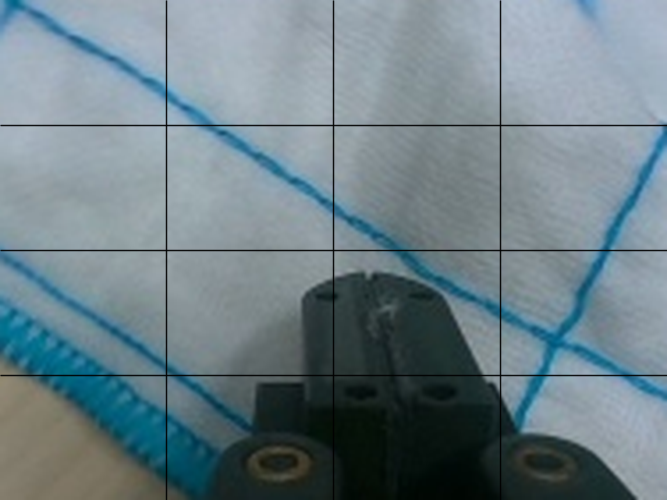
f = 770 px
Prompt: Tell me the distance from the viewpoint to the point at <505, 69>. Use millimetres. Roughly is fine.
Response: 136 millimetres.

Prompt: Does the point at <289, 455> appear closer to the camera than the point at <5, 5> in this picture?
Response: Yes.

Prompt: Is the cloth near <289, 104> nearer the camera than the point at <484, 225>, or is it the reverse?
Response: The point at <484, 225>.

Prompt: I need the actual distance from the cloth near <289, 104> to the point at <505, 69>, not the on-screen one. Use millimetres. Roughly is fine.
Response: 38 millimetres.

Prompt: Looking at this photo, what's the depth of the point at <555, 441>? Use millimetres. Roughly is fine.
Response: 75 millimetres.

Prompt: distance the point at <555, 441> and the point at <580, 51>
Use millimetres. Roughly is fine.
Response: 88 millimetres.

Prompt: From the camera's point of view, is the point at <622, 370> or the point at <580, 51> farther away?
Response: The point at <580, 51>.

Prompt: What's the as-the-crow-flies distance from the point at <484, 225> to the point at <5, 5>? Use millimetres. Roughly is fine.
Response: 96 millimetres.

